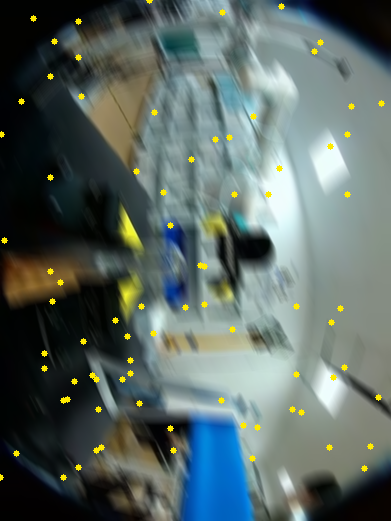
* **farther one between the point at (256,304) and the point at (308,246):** the point at (308,246)
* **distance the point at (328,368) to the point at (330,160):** 2.75 m
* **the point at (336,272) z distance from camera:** 1.69 m
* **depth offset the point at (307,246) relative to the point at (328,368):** 0.80 m
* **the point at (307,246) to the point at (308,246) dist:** 0.04 m
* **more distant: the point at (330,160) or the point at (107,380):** the point at (330,160)
